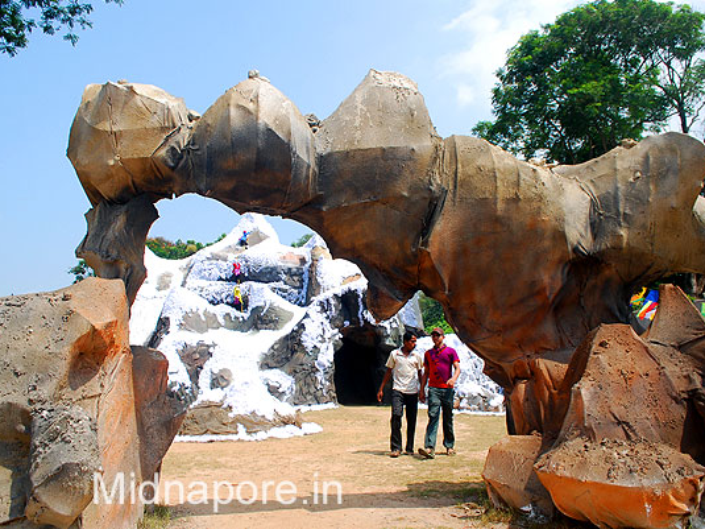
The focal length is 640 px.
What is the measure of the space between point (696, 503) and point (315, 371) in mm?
10946

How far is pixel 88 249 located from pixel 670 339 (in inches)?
146

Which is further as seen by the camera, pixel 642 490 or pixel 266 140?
pixel 266 140

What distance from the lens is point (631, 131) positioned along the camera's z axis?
571 inches

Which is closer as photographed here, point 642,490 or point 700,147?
point 642,490

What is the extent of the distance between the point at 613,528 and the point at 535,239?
198cm

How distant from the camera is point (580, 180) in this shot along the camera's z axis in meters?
4.81

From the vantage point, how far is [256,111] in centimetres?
393

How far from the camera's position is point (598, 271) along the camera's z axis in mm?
4756

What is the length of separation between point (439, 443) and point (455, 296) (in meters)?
4.09

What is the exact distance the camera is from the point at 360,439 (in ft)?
28.7

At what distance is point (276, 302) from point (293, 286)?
3037mm

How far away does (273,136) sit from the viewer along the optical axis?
396cm

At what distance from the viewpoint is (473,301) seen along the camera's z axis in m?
4.66

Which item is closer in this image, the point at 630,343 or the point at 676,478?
the point at 676,478

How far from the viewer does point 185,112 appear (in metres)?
4.12

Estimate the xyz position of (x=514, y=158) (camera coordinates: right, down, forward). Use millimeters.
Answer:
(1154, -751, 4545)

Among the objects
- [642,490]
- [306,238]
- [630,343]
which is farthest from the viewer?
[306,238]

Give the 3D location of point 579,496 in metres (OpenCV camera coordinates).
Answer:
(1.13, 1.16, 3.19)

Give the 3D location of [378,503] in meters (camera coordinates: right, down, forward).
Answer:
(0.19, 1.74, 4.65)

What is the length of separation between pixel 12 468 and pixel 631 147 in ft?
14.7

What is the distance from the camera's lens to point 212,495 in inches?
197

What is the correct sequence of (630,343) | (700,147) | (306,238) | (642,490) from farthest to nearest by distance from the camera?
1. (306,238)
2. (700,147)
3. (630,343)
4. (642,490)
